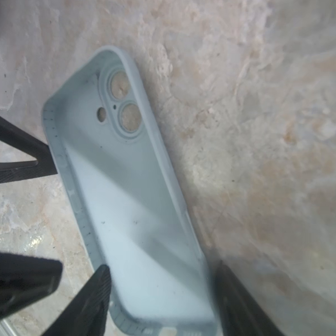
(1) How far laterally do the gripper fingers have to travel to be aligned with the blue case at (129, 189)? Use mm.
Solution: Something like 18 millimeters left.
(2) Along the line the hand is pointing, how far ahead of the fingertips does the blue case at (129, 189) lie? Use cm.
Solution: Approximately 3.2 centimeters.
